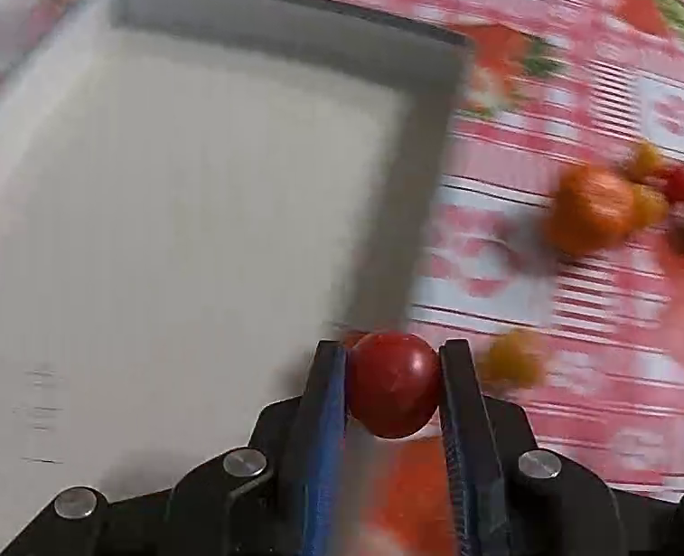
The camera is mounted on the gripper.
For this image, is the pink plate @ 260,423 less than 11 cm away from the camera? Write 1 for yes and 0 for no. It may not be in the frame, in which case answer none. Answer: none
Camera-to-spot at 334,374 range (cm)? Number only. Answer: 10.5
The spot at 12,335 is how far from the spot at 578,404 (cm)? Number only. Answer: 22.6
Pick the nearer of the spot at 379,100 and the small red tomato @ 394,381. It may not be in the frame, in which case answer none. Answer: small red tomato @ 394,381
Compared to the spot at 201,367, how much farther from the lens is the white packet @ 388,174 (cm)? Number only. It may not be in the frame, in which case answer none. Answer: none
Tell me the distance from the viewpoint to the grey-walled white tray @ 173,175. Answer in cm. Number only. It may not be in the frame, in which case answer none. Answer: 24.0
